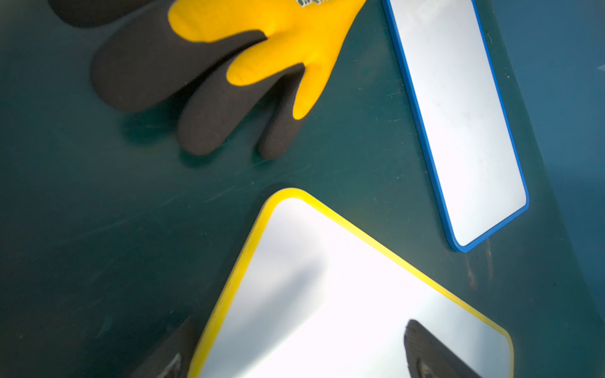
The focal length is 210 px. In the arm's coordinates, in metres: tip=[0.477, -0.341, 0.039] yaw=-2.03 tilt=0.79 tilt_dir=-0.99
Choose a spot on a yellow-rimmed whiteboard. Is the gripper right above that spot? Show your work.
Yellow-rimmed whiteboard: pixel (320, 301)
Going straight down, the gripper lands at: (280, 304)
Gap right in the image ≈ 0.026 m
Gap up in the image ≈ -0.001 m
Image right, in the arm's axes = (cos(yaw), sin(yaw)) = (cos(-2.03), sin(-2.03)) = (-0.443, -0.896)
Image up, in the arm's axes = (-sin(yaw), cos(yaw)) = (0.896, -0.443)
Move = gap right * image right + gap up * image up = 0.026 * (-0.443, -0.896) + (-0.001) * (0.896, -0.443) = (-0.012, -0.023) m
Target = tip + move = (0.477, -0.341) + (-0.012, -0.023) = (0.465, -0.364) m
Distance to move = sqrt((-0.012)^2 + (-0.023)^2) = 0.026 m
Lined up (within 0.02 m)? 0.026 >= 0.02, so no
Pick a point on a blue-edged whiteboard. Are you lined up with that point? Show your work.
Blue-edged whiteboard: pixel (480, 186)
Going straight down, the gripper lands at: (280, 304)
Gap right in the image ≈ 0.230 m
Gap up in the image ≈ 0.086 m
Image right, in the arm's axes = (cos(yaw), sin(yaw)) = (cos(-2.03), sin(-2.03)) = (-0.443, -0.896)
Image up, in the arm's axes = (-sin(yaw), cos(yaw)) = (0.896, -0.443)
Move = gap right * image right + gap up * image up = 0.230 * (-0.443, -0.896) + 0.086 * (0.896, -0.443) = (-0.025, -0.244) m
Target = tip + move = (0.477, -0.341) + (-0.025, -0.244) = (0.452, -0.585) m
Distance to move = sqrt((-0.025)^2 + (-0.244)^2) = 0.245 m
Lined up (within 0.02 m)? 0.245 >= 0.02, so no
